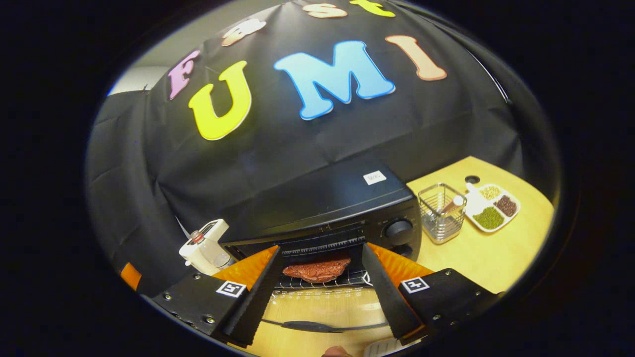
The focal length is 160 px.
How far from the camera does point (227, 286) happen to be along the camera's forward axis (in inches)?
2.37

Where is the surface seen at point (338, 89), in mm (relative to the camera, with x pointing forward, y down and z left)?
(441, -346, -61)

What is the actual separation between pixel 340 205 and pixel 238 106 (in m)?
0.555

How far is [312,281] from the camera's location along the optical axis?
211 millimetres

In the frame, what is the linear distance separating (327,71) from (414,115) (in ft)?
1.135

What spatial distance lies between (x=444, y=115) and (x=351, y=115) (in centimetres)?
37.3

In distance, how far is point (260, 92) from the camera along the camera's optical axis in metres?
0.467

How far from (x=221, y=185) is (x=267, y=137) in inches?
12.29

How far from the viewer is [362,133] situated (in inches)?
19.22

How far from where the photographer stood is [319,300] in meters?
0.221

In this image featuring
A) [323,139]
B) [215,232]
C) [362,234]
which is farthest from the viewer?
[323,139]

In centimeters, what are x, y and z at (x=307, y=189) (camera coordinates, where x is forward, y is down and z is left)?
(33.0, 1.6, 2.6)

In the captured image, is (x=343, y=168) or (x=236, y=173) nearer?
(x=343, y=168)

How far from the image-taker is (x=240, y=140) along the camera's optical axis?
534 millimetres

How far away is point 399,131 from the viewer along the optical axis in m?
0.467

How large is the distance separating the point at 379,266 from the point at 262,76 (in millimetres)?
674

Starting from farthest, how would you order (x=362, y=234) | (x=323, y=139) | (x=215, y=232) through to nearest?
(x=323, y=139), (x=215, y=232), (x=362, y=234)

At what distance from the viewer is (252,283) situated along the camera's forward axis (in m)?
0.076

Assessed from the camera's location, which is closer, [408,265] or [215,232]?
[408,265]

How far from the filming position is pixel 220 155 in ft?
1.827

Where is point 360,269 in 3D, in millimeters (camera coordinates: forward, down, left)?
(229, 169, -69)

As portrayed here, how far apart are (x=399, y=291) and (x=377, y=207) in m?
0.120

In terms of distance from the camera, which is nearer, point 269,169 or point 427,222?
point 427,222
